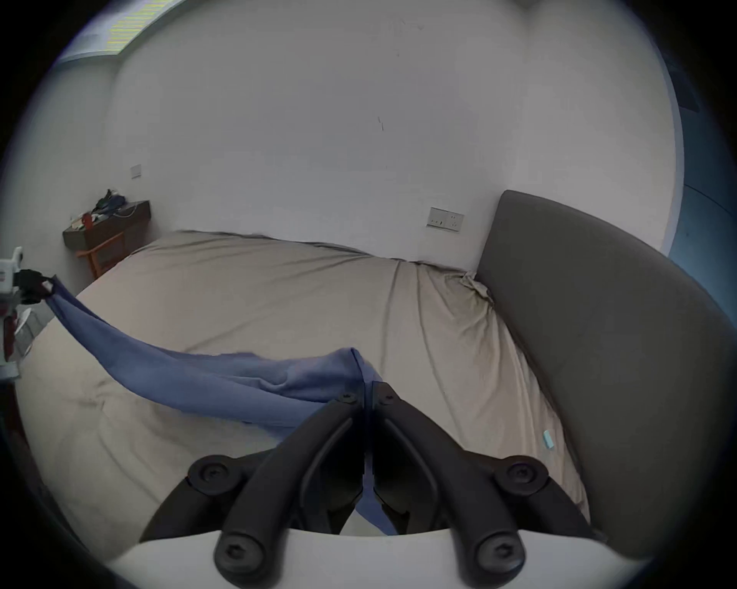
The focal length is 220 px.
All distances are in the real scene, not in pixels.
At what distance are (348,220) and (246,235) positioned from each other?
23.88 inches

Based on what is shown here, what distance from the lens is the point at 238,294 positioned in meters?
0.656

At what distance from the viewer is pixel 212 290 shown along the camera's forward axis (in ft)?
2.111

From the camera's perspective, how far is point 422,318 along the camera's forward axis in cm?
71.2

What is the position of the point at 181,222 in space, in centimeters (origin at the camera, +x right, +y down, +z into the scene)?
(-125.0, -48.7, 105.6)

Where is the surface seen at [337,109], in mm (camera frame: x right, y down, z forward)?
(-139, -842, 753)

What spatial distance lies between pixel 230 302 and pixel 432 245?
3.143 feet

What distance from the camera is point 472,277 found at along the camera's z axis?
3.449 ft

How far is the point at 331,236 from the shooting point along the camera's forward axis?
1099 millimetres

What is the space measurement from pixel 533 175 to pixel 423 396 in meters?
1.181

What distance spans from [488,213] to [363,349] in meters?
0.940

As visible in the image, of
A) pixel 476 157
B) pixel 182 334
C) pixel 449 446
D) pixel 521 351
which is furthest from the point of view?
pixel 476 157

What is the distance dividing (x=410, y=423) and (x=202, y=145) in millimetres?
1501

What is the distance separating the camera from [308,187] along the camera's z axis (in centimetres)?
96.5

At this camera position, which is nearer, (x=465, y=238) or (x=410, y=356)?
(x=410, y=356)

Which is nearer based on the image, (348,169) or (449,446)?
(449,446)

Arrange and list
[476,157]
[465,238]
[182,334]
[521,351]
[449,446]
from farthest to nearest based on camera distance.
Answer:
[465,238]
[476,157]
[521,351]
[182,334]
[449,446]

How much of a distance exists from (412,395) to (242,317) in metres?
0.512

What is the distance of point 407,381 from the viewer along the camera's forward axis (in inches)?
19.31

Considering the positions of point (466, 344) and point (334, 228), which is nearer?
point (466, 344)

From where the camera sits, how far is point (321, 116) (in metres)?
0.771

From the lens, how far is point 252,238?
3.557 feet

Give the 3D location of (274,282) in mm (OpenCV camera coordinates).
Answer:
(-344, -48, 756)
